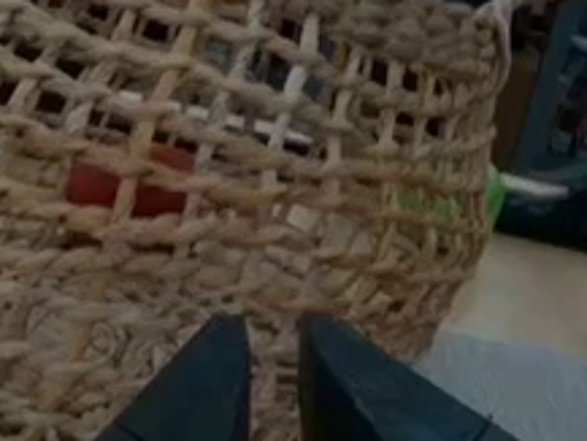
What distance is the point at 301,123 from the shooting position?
27.5 cm

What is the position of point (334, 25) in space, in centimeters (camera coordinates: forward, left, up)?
(27.4, -1.2, 6.1)

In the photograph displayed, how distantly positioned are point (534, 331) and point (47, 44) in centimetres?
42.0

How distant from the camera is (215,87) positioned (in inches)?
10.32

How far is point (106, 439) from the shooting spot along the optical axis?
0.228 ft

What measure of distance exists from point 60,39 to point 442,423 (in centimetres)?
21.0

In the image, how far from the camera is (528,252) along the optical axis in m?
0.732

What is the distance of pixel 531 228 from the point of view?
776 millimetres

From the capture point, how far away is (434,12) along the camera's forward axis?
0.999 feet

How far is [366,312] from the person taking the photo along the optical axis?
308 millimetres

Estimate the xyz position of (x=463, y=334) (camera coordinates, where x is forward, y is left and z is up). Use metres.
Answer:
(0.559, -0.104, -0.070)

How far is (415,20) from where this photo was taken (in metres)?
0.295

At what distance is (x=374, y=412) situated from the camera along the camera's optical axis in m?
0.079

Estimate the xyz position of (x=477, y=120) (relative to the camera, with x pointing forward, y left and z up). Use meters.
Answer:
(0.327, -0.066, 0.037)
